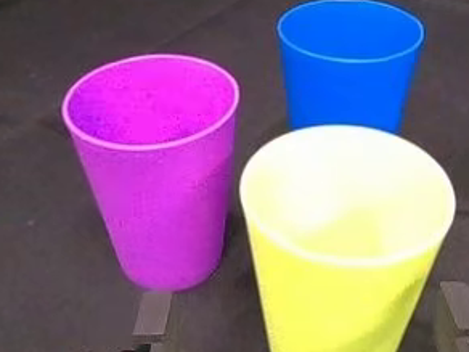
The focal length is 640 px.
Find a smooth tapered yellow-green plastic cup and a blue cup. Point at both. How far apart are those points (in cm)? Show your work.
Smooth tapered yellow-green plastic cup: at (347, 204), depth ≈ 22.5 cm
Blue cup: at (365, 39), depth ≈ 30.8 cm
Offset in the image plane ≈ 7.6 cm
Depth offset = 30.8 - 22.5 = 8.3 cm
Straight-line distance = sqrt(offset in the image plane^2 + depth offset^2) = sqrt(7.6^2 + 8.3^2) = 11.3 cm
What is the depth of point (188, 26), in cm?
46.1
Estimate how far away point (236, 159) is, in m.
0.335
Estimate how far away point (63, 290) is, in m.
0.262
